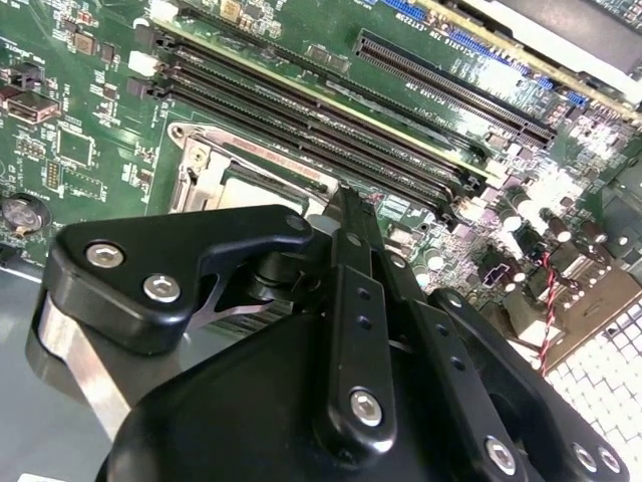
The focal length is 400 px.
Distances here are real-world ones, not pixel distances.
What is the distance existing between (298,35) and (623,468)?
6.43 inches

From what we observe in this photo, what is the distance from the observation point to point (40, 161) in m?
0.20

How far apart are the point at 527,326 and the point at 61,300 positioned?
0.20m

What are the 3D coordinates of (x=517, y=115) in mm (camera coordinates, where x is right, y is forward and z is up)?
(80, 160, 50)

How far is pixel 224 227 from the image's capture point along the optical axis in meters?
0.10

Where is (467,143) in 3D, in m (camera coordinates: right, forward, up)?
(0.065, 0.174, 0.042)

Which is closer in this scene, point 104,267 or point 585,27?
point 104,267

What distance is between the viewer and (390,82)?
16.3 cm

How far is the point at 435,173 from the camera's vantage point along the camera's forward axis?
18.2cm

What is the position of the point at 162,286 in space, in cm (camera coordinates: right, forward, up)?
(-2.9, 7.2, -0.9)

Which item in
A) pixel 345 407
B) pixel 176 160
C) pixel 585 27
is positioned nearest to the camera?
pixel 345 407

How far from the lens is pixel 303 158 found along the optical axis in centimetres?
18.5

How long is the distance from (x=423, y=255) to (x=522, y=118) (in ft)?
0.26

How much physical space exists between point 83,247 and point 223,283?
0.03m

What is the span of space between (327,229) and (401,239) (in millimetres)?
80

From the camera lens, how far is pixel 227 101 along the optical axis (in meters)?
0.17

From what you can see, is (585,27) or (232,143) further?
(232,143)

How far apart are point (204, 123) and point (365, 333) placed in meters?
0.14

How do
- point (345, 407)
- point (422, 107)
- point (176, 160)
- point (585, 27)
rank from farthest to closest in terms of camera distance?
point (176, 160), point (422, 107), point (585, 27), point (345, 407)

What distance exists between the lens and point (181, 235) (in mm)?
87

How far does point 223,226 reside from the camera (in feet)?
0.32

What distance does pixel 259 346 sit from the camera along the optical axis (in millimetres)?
74
